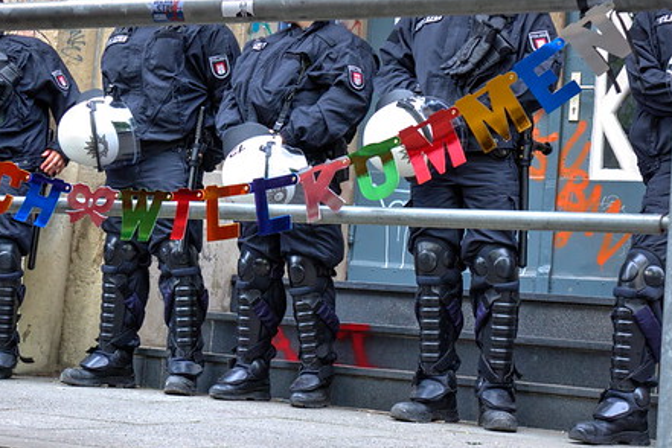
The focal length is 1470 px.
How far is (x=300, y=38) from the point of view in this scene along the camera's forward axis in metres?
7.60

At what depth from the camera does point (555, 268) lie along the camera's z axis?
8673 millimetres

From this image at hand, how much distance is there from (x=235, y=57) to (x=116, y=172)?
918mm

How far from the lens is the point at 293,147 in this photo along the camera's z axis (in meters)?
7.27

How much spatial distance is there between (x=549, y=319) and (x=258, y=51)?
207 cm

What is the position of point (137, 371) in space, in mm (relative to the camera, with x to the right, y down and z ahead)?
(-1140, 846, 8457)

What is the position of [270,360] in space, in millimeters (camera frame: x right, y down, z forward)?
(-346, 719, 7775)

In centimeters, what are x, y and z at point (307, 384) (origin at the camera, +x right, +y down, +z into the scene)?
(-15, 80, 737)

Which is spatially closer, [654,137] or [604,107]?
[654,137]

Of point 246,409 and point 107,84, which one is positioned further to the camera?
point 107,84

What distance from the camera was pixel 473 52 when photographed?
6820 mm

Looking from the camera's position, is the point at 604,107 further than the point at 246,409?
Yes

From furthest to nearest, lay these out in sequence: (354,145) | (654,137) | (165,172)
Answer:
(354,145), (165,172), (654,137)

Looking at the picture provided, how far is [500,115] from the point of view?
13.0ft

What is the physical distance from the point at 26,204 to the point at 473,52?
112 inches

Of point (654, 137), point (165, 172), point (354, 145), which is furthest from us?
point (354, 145)

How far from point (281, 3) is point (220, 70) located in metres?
4.32

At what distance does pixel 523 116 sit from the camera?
3937 millimetres

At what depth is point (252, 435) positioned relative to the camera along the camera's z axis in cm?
559

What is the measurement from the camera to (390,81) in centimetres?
710

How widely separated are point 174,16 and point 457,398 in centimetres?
384

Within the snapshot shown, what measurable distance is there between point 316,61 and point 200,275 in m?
1.32

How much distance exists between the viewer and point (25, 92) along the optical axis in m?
8.32
